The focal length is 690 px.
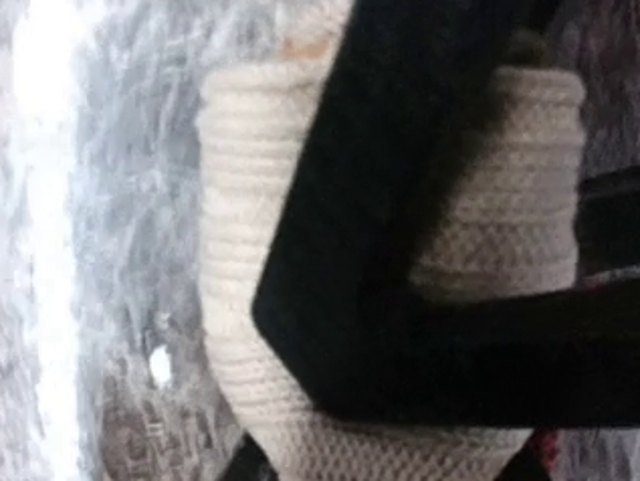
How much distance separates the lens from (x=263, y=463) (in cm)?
6.8

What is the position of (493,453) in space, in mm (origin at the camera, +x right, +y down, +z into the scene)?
(17, 21, 65)

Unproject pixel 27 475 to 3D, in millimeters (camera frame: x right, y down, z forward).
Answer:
(-45, 36, 96)

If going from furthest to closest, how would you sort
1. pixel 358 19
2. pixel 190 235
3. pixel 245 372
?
pixel 190 235 > pixel 245 372 > pixel 358 19

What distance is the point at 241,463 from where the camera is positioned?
67mm

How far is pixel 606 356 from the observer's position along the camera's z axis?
0.150 ft

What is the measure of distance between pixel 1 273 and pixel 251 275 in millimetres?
44

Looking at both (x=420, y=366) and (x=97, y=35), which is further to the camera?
(x=97, y=35)

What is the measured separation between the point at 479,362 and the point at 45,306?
0.06 meters

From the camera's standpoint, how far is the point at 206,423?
0.320ft

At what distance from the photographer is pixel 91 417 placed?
96 mm

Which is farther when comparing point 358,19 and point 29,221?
point 29,221

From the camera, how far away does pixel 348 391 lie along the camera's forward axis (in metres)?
0.06

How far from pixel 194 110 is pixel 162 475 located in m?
0.05

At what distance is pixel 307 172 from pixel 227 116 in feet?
0.06

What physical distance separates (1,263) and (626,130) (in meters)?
0.09

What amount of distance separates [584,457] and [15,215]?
0.10 metres

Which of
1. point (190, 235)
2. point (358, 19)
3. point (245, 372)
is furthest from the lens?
point (190, 235)

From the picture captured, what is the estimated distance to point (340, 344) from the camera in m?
0.06

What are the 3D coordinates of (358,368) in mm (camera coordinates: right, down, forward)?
(3, 12, 62)

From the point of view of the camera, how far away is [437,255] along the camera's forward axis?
0.06m

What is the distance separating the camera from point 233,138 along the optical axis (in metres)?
0.07
